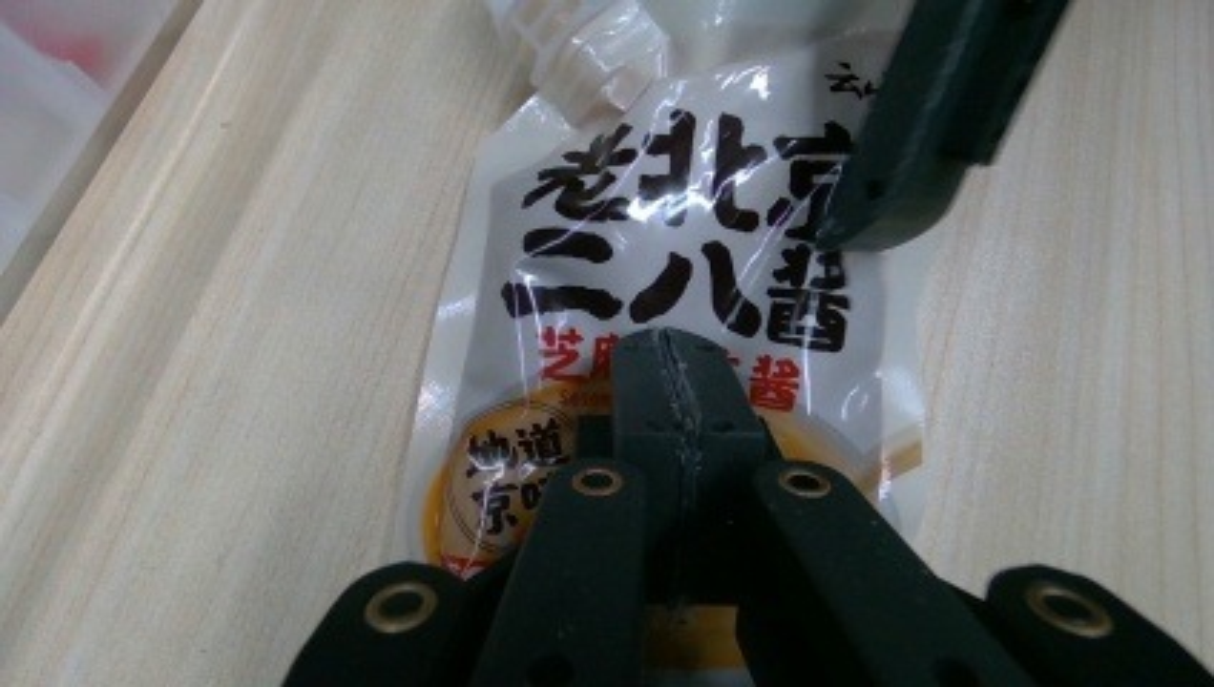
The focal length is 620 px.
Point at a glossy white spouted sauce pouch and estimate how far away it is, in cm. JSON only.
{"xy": [654, 176], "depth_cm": 10.3}
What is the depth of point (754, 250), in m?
0.100
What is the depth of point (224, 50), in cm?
13.1
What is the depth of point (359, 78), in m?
0.131
